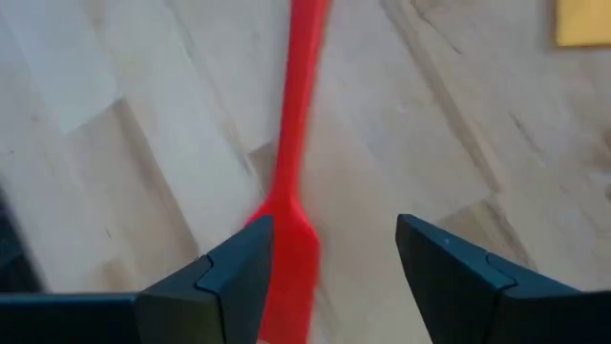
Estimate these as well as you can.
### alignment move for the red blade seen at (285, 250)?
left 2.2cm, down 2.4cm

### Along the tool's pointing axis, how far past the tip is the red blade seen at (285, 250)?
approximately 1.9cm

